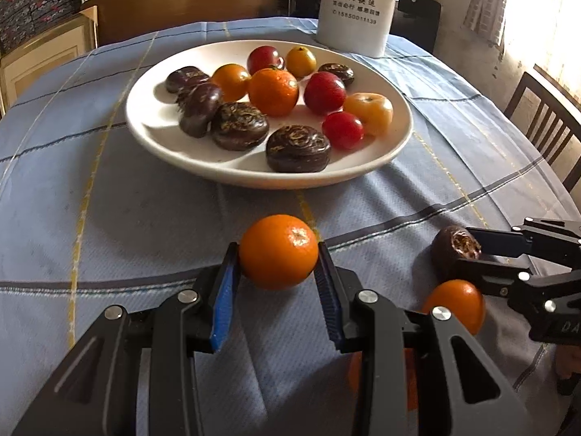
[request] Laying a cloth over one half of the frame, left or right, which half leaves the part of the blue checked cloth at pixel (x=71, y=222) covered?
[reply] left
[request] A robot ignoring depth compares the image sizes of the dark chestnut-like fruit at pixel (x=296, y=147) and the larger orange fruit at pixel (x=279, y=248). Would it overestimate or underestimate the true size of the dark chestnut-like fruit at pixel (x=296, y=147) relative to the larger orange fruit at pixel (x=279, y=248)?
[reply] underestimate
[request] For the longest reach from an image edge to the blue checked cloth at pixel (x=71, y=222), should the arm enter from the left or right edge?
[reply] right
